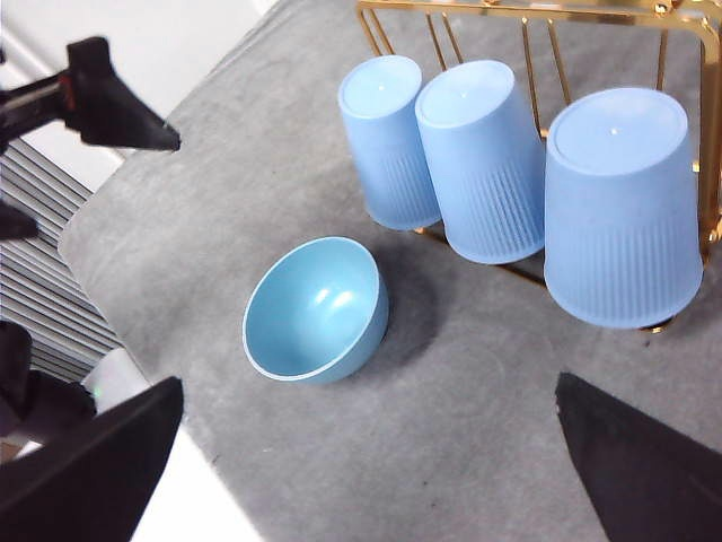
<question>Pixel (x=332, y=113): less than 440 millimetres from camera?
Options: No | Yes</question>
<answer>No</answer>
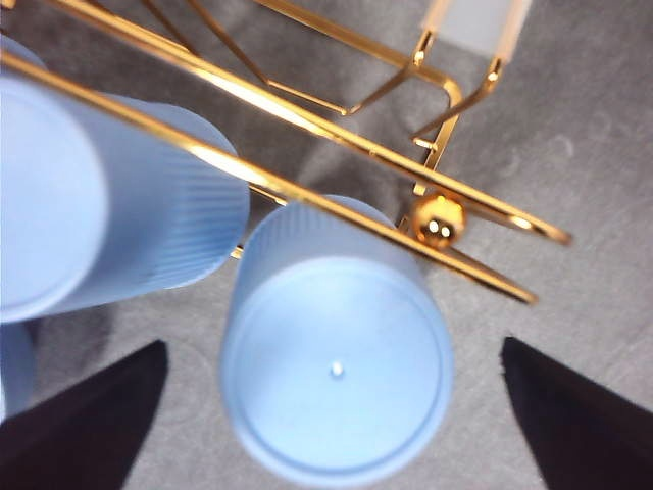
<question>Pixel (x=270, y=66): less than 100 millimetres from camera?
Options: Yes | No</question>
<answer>No</answer>
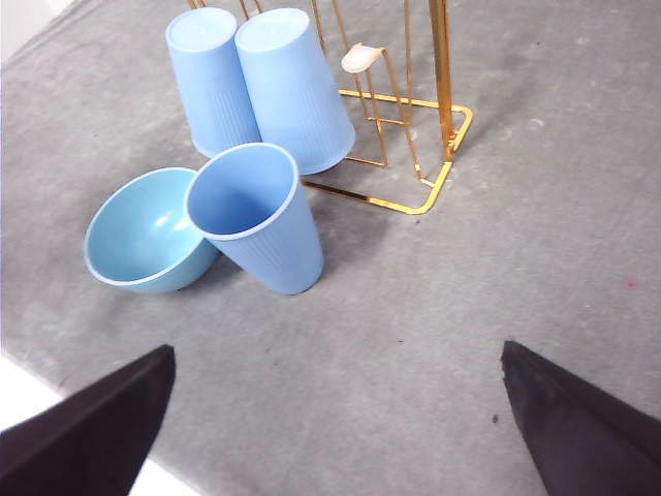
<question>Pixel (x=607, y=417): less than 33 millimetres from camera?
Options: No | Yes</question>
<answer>No</answer>
